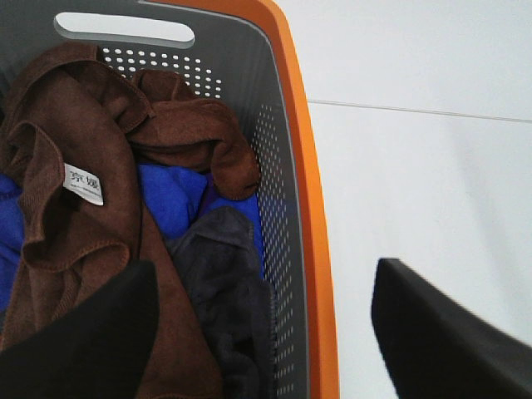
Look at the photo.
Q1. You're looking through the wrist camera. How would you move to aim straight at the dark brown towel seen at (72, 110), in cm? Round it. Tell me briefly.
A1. Jog 16 centimeters left and 1 centimeter up.

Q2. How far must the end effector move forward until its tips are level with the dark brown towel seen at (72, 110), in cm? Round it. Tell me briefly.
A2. 24 centimeters or so.

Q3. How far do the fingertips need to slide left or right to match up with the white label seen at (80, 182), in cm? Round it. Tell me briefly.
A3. Close to 13 centimeters left.

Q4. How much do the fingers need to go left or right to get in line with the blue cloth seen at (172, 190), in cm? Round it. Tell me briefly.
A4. Close to 8 centimeters left.

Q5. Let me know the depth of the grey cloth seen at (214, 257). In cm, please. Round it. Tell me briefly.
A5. About 34 centimeters from the camera.

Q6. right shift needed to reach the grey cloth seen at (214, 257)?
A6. Nope.

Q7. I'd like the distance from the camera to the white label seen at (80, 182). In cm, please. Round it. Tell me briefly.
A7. Estimated at 29 centimeters.

